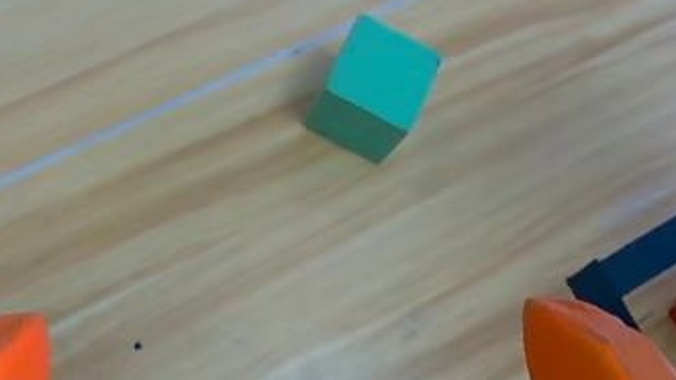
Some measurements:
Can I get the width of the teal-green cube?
About 0.04 metres, judging by the image.
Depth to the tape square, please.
Roughly 0.38 metres.
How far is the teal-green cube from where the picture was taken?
The camera is 0.33 metres from the teal-green cube.
